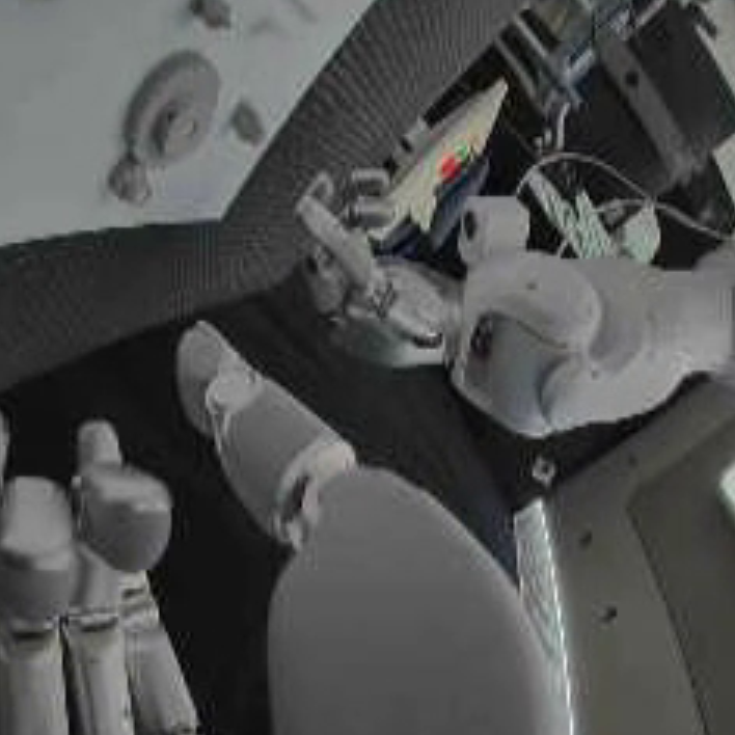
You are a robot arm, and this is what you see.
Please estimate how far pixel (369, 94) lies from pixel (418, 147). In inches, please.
43.2 inches

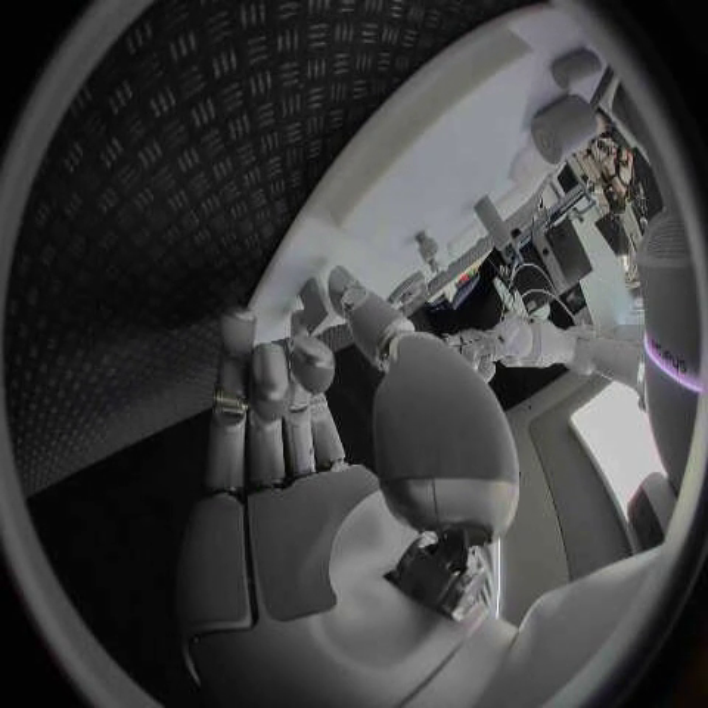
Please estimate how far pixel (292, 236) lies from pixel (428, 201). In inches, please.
2.9 inches

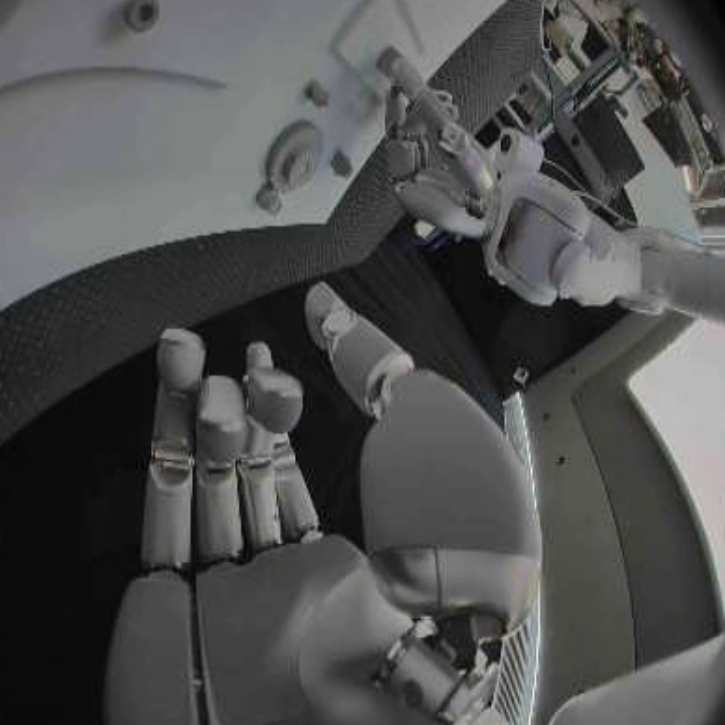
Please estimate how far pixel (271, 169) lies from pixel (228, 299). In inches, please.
7.3 inches

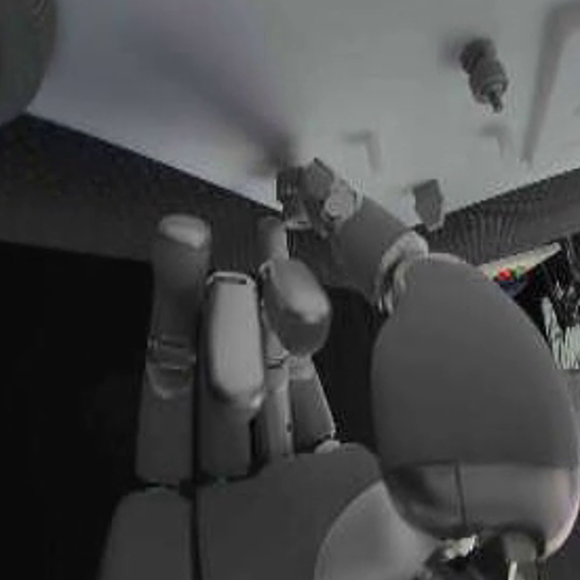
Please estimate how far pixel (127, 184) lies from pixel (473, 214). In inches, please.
11.5 inches

